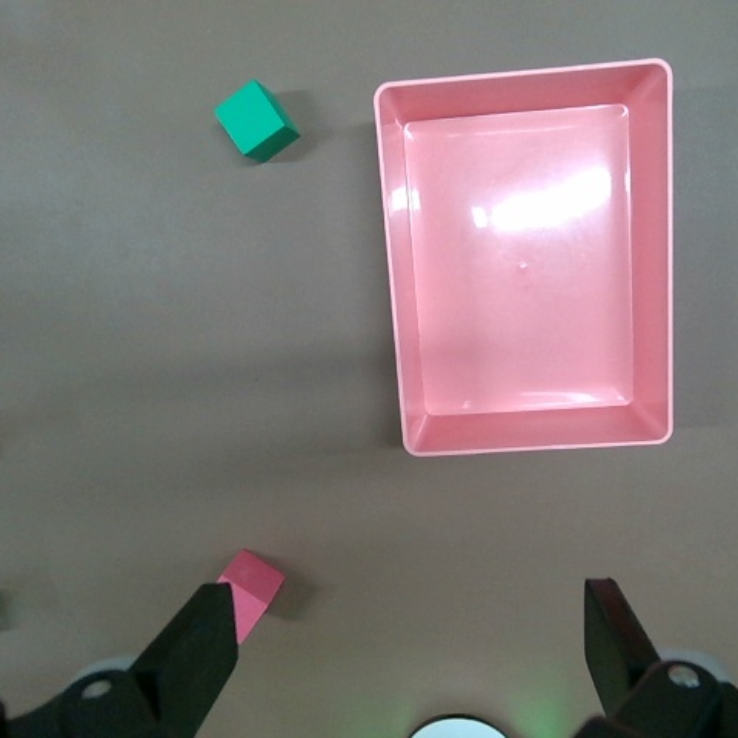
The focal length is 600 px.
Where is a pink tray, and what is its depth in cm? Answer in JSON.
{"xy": [526, 180], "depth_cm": 58.2}
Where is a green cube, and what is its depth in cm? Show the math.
Pixel: (259, 126)
Opposite edges: (233, 139), (280, 105)
Apparent size = sqrt((280 - 233)^2 + (139 - 105)^2) = 58 px
Physical size ≈ 5.4 cm
Depth = focal length * physical size / apparent size = 600 * 5.4 / 58 = 55.9 cm
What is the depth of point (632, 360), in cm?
61.0
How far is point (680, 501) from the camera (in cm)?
64.3
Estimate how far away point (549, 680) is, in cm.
70.0
